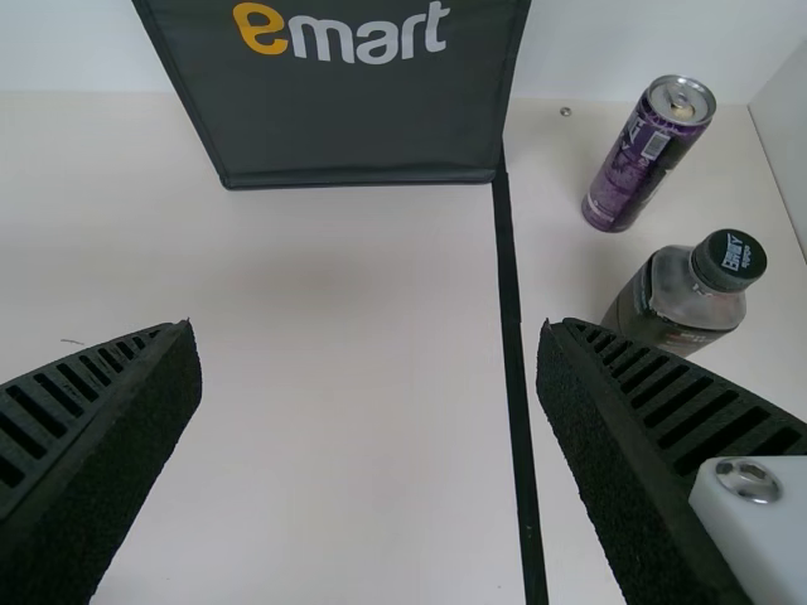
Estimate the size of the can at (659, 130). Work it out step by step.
Physical span ≈ 15.6 cm
Edges: (589, 221), (698, 81)
Span in the image = √((698 − 589)² + (221 − 81)²) = 177 px
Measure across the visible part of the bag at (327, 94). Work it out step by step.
Physical span ≈ 28.2 cm
Edges: (178, 94), (508, 94)
Span in the image = 508 − 178 = 330 px
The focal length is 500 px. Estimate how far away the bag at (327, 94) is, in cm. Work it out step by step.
Distance = focal length × physical span ÷ span in the image = 500 × 28.2 ÷ 330 = 42.7 cm
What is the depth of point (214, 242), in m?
0.50
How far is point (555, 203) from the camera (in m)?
0.53
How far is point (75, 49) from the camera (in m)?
0.54
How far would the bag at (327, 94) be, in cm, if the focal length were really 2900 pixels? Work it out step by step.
Distance = focal length × physical span ÷ span in the image = 2900 × 28.2 ÷ 330 = 247.8 cm
